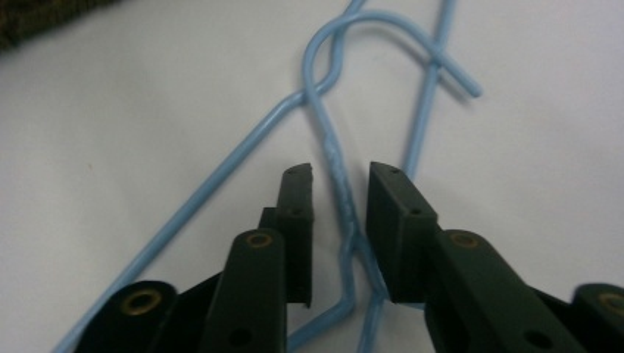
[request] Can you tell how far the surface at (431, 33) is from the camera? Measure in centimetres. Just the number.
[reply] 12.5
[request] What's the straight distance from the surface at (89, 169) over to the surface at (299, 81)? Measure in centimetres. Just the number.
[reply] 8.9
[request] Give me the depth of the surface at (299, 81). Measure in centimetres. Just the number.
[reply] 12.4
